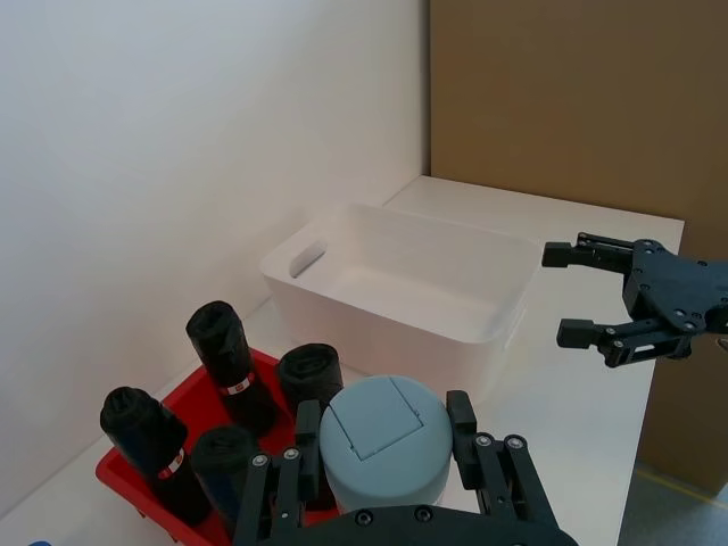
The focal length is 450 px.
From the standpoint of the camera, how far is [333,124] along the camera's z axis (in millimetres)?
708

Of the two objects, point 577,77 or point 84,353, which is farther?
point 577,77

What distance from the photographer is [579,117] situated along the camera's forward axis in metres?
0.770

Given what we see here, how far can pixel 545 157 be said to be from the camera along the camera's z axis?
32.84 inches

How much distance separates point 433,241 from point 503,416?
0.239m

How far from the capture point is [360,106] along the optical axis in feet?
2.474

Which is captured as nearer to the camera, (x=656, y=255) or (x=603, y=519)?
(x=656, y=255)

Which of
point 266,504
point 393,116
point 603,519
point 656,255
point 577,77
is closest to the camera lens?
point 266,504

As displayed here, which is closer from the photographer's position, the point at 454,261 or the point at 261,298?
the point at 454,261

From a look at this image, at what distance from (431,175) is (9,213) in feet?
2.538

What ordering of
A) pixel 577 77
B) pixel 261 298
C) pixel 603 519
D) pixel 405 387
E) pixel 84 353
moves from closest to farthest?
pixel 405 387 → pixel 603 519 → pixel 84 353 → pixel 261 298 → pixel 577 77

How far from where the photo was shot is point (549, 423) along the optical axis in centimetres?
46.5

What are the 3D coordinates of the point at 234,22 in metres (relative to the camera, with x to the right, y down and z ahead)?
(-0.151, -0.283, 0.512)

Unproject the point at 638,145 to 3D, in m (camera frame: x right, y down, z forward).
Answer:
(0.456, -0.205, 0.743)

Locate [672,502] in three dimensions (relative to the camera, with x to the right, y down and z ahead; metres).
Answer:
(0.722, 0.552, 1.045)

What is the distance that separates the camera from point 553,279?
2.159 ft

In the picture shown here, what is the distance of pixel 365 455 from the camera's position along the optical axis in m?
0.162

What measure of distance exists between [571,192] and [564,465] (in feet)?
1.849

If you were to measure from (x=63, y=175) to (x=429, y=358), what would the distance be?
0.381 m

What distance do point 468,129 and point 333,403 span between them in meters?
0.816

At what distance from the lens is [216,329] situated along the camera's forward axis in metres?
0.380

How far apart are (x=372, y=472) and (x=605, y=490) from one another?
0.353 metres

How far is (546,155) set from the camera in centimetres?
83.1
